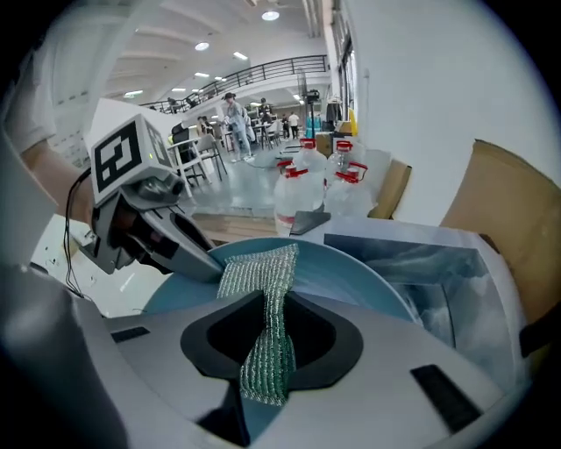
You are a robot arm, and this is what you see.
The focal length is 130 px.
Prompt: camera to the point at (x=305, y=165) distance pls
Response: 888 mm.

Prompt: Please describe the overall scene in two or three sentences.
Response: A gripper in the foreground holds a green, mesh-like piece of material over a blue round surface, with another gripper bearing a black-and-white marker at the left. Behind them are several clear containers with red tops and some brown cardboard. The background is a large, bright indoor space with white walls, ceiling lights, a railed upper level, and a few people among tables and chairs.

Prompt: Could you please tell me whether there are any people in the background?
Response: Yes, a few people can be seen in the background.

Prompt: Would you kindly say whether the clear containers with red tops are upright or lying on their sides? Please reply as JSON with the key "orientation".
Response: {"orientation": "upright"}

